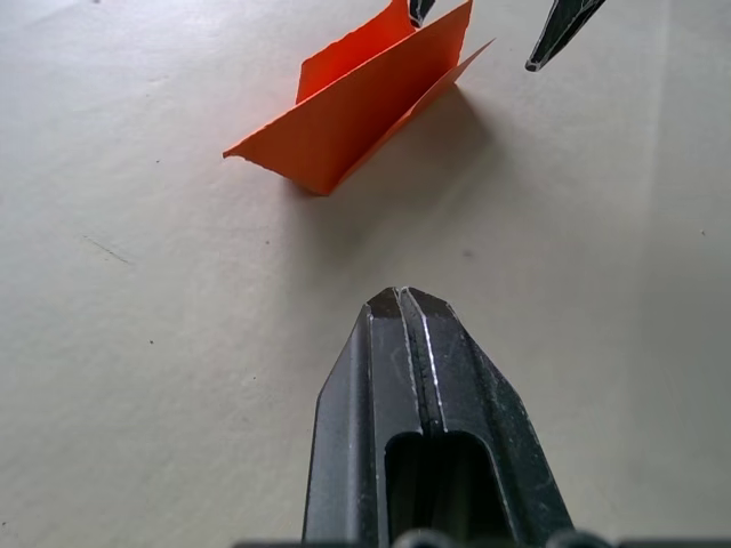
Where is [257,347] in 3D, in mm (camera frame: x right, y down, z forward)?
(-34, 23, 139)

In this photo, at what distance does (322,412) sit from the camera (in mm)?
68

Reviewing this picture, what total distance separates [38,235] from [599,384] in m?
0.195

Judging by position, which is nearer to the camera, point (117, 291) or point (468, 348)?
point (468, 348)

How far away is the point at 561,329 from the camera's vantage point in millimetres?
152

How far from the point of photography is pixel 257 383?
133mm

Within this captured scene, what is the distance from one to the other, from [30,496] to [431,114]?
20.3 cm

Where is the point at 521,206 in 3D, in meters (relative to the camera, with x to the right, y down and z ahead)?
(0.064, -0.028, 0.185)

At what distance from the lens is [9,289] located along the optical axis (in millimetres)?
141

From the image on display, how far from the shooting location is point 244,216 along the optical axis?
169mm

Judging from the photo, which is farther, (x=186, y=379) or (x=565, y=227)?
(x=565, y=227)

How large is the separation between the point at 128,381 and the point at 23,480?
0.108 ft

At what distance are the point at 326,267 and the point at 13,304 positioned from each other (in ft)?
0.324

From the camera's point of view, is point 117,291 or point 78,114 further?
point 78,114

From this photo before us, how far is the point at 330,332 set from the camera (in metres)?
0.144

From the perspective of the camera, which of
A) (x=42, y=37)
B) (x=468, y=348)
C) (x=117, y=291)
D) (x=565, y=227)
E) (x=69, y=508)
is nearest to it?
(x=468, y=348)

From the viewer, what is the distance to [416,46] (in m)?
0.178

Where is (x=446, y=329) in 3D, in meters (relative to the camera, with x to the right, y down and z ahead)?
(0.013, 0.009, 0.075)

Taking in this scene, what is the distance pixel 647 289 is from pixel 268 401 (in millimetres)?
141

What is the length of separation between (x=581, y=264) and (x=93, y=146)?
0.199 metres

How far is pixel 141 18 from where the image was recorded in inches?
9.23

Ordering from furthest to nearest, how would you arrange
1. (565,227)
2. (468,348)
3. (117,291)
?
(565,227) → (117,291) → (468,348)

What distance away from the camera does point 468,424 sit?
0.198 feet
